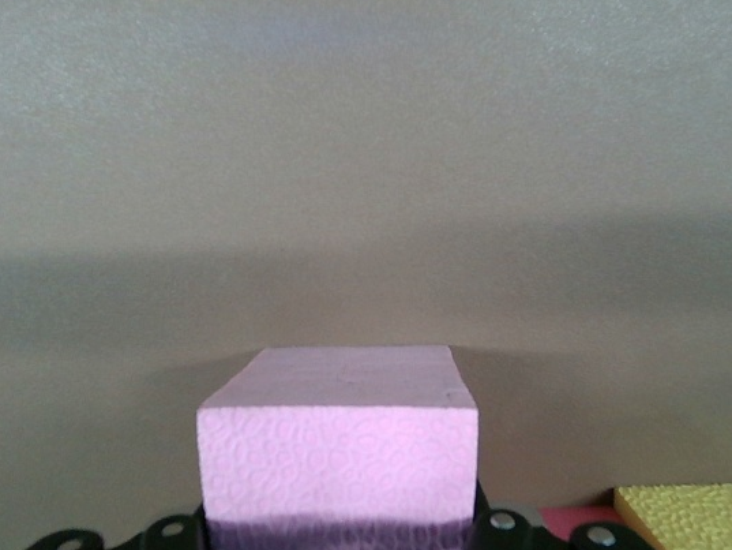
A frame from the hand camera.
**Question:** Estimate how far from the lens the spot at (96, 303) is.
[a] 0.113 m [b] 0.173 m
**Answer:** b

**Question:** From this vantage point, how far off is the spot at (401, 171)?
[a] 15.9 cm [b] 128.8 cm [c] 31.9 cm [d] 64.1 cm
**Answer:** a

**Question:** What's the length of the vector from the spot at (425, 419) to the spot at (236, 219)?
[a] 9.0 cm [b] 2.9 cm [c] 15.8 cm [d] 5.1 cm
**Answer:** a

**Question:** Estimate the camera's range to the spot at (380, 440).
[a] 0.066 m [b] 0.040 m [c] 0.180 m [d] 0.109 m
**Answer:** d

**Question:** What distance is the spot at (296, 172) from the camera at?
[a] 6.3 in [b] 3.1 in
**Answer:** a

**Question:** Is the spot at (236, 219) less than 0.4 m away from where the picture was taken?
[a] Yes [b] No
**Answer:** a

